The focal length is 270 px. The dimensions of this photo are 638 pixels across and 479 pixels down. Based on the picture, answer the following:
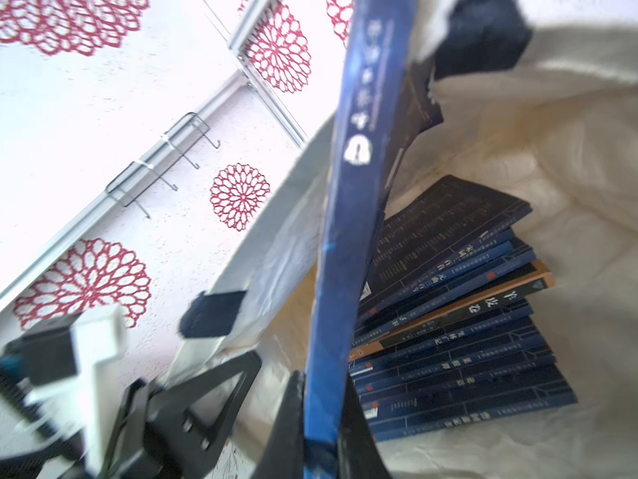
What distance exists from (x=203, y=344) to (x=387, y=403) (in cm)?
17.2

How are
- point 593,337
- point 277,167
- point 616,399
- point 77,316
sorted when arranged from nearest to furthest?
point 77,316 → point 616,399 → point 593,337 → point 277,167

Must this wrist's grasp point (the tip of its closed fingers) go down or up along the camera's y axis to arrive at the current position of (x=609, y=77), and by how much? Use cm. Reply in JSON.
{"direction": "up", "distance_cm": 9.9}

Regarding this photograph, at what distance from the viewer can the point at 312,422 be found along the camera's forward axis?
68mm

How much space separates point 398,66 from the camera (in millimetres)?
47

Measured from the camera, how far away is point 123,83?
1.855 feet

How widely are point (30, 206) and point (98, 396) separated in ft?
1.737

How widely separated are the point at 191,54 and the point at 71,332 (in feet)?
2.249

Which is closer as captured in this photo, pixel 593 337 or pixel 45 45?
pixel 593 337

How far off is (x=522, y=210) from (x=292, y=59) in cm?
59.6

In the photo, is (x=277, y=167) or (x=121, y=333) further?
(x=277, y=167)

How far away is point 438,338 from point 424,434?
0.241 feet

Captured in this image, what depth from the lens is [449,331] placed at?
0.237 meters

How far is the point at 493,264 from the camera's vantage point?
22.0 centimetres

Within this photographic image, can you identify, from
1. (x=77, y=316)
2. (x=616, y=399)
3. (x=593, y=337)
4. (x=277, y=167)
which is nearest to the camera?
(x=77, y=316)

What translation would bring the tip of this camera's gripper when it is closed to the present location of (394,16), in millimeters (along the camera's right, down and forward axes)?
(12, -85, -50)

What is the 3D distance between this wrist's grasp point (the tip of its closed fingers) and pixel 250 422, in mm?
166

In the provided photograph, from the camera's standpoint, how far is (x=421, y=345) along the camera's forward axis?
9.76 inches

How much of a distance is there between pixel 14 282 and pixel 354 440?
67.0 cm

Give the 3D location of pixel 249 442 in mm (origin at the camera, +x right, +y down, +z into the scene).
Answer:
(-55, 149, 214)

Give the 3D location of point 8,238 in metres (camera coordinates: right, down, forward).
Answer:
(-0.549, -0.001, 0.475)

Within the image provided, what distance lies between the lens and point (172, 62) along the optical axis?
61.3 centimetres

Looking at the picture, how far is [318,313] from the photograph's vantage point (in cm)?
6.1

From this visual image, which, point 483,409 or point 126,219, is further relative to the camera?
point 126,219

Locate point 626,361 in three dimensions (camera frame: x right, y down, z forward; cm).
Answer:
(22.8, 8.4, 19.9)

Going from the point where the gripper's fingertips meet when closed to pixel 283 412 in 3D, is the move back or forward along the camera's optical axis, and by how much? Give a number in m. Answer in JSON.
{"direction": "back", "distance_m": 0.021}

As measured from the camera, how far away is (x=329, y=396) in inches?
2.58
